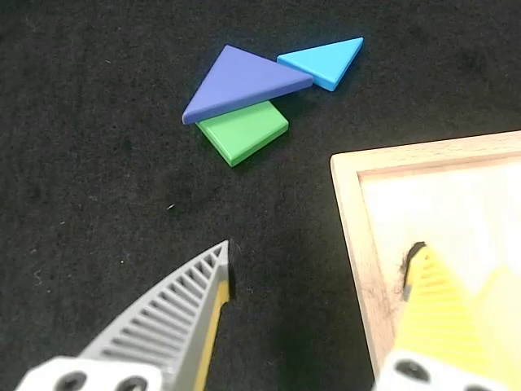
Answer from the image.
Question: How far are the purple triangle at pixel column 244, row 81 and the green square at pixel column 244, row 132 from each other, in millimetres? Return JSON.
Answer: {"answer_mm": 24}

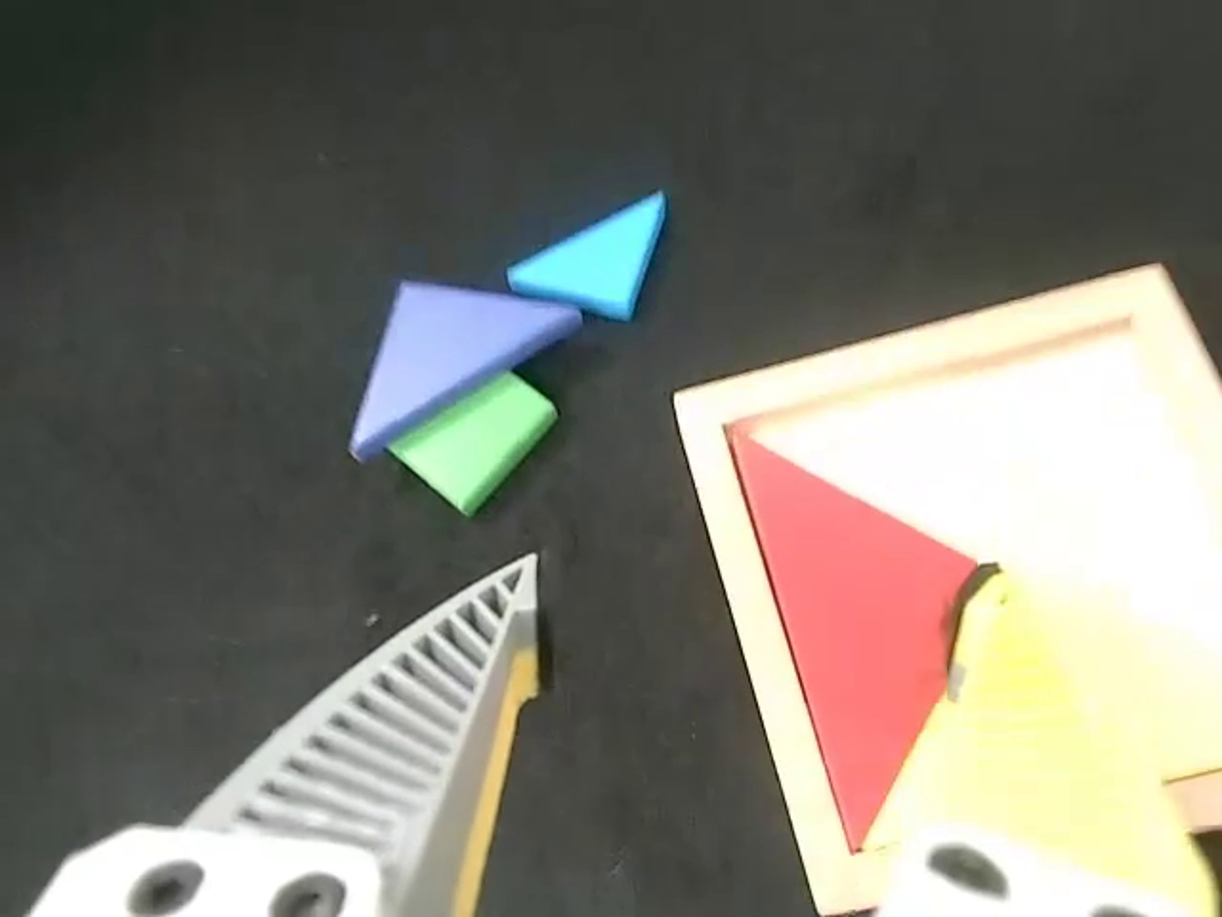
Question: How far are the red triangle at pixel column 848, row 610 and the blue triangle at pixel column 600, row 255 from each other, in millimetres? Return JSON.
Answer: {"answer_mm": 106}

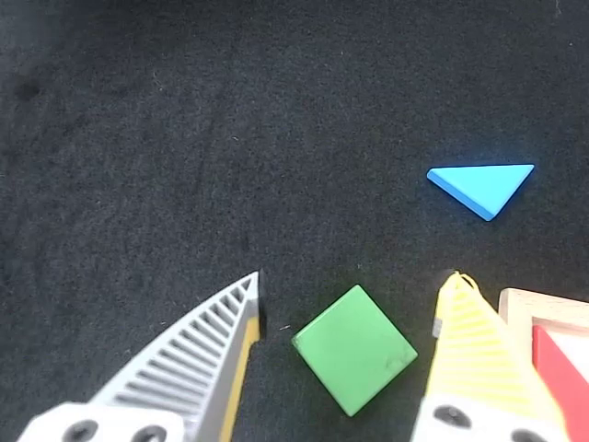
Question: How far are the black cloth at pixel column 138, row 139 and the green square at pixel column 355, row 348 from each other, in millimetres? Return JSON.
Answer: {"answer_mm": 141}

